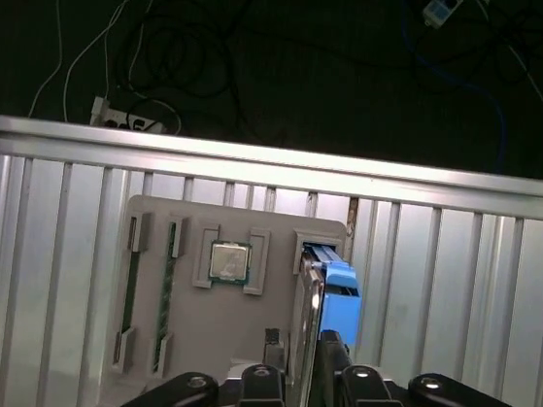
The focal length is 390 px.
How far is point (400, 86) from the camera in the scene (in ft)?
3.891

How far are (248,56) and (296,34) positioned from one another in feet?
0.550

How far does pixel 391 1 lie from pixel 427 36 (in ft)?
0.515

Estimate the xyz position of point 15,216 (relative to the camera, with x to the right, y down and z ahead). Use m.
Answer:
(-0.250, 0.012, 0.374)

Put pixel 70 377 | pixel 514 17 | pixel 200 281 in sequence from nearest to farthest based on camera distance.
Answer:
pixel 200 281
pixel 70 377
pixel 514 17

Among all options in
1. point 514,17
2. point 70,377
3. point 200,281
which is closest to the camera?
point 200,281

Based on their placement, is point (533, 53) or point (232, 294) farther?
point (533, 53)

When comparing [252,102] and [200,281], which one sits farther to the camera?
[252,102]

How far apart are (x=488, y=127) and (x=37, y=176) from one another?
48.50 inches

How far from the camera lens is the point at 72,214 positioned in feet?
1.225

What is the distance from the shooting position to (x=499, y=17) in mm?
1167

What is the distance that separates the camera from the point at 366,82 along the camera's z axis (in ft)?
3.899

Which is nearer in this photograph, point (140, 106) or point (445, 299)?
point (445, 299)

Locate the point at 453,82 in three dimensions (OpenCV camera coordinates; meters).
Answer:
(0.569, -0.380, 1.181)

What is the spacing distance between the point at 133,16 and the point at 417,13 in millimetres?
901

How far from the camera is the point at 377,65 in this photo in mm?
1186

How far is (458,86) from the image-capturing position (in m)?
1.180

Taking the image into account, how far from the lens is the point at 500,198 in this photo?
362 mm

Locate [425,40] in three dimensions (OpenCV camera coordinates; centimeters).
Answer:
(48.3, -51.1, 117.9)

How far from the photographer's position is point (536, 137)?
1178 millimetres

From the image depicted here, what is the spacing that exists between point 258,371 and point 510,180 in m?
0.347

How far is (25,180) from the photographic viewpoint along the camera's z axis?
14.83 inches

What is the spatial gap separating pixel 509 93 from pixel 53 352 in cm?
134.1
